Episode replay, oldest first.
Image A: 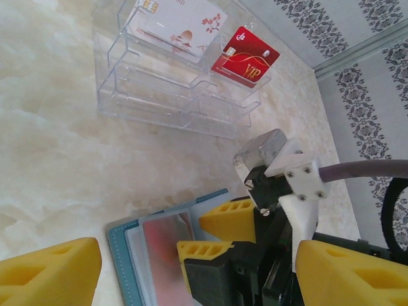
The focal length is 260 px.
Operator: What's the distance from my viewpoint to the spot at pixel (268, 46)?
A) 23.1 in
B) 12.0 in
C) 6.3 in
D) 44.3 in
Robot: B
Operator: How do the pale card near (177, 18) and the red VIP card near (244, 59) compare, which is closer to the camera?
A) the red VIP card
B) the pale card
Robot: B
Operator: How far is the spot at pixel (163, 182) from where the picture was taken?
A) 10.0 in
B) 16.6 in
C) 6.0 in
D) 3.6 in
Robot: A
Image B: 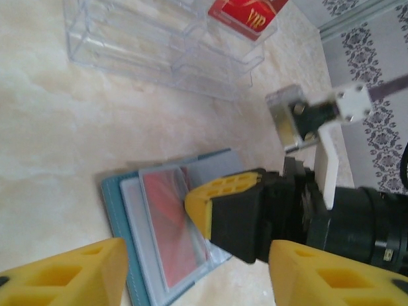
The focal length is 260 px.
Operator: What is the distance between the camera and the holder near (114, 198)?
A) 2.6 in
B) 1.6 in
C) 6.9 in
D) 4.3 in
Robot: C
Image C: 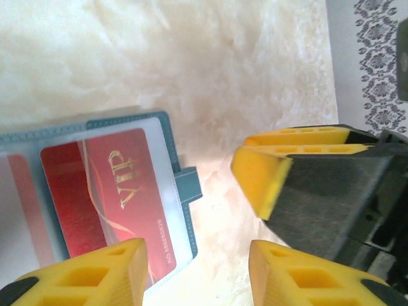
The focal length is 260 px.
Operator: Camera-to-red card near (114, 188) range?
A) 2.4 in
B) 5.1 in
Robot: B
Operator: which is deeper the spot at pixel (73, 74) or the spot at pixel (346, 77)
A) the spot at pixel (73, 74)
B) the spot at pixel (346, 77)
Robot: B
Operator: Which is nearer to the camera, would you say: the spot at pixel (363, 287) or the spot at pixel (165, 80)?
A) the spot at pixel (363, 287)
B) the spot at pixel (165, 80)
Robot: A
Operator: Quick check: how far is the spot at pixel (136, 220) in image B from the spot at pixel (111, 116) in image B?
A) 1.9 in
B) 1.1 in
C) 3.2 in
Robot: C
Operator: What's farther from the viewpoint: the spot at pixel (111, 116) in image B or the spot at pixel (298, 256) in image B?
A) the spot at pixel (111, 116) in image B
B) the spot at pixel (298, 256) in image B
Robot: A
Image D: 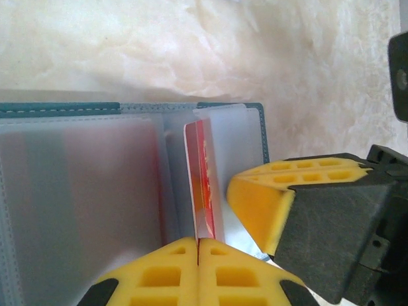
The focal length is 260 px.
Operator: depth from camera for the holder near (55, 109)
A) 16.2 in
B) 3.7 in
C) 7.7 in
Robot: B
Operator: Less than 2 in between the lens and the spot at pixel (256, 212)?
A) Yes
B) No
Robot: B
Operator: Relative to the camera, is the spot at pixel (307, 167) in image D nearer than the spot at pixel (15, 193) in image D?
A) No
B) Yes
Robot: A
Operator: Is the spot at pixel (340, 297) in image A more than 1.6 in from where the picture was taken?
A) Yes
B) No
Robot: A
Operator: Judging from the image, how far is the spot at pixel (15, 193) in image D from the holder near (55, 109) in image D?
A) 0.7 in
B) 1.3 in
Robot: B
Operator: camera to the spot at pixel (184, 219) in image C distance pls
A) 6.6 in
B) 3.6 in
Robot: A
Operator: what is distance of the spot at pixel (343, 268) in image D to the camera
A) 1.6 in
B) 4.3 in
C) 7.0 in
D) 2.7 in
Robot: B
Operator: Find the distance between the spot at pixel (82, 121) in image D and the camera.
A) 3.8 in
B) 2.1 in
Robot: A
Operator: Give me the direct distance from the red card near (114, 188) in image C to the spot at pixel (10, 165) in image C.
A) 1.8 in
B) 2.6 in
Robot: A
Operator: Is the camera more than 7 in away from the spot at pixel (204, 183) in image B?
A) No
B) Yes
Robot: B
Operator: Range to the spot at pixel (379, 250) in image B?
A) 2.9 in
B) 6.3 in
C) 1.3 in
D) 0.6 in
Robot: B
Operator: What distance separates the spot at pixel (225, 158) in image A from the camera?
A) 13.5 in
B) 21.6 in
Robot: A
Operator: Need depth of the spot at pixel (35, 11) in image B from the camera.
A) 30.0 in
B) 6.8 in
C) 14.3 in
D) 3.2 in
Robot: B
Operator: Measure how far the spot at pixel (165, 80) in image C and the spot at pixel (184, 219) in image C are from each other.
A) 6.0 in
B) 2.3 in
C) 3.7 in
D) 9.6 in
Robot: C
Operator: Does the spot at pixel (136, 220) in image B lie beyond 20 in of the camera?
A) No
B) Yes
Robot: A
